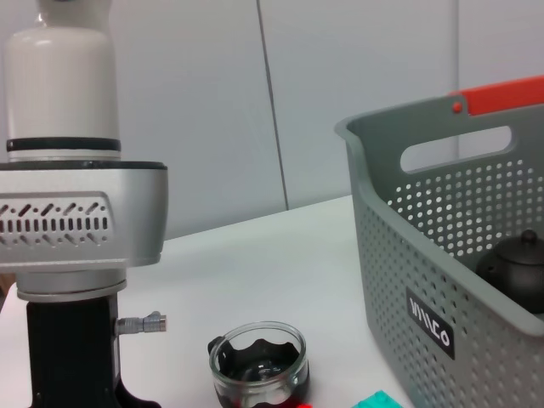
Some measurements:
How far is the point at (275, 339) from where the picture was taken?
It's roughly 42.3 centimetres from the lens.
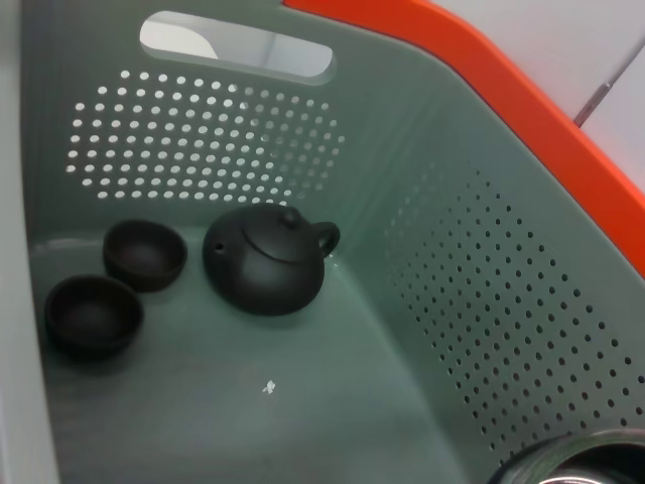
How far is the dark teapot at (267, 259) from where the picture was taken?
It's roughly 37.2 centimetres from the lens.
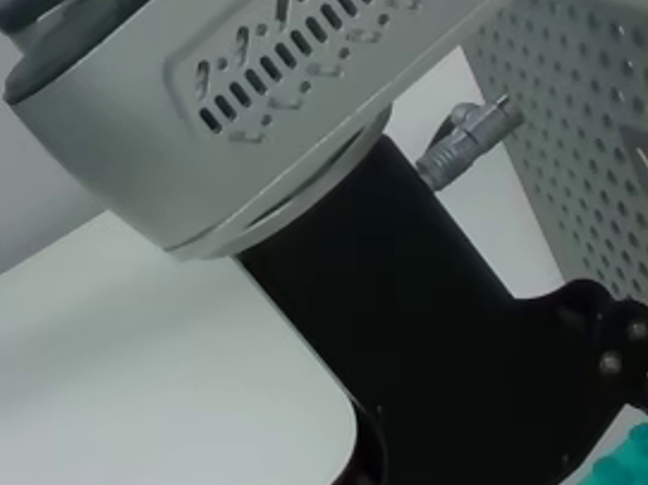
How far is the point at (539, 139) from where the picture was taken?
It's roughly 42.9 centimetres from the lens.
